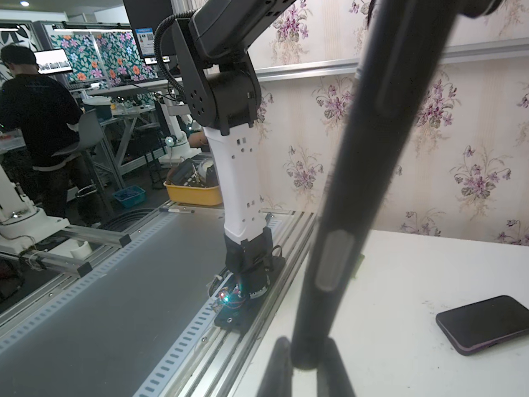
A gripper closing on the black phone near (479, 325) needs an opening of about 0.07 meters.
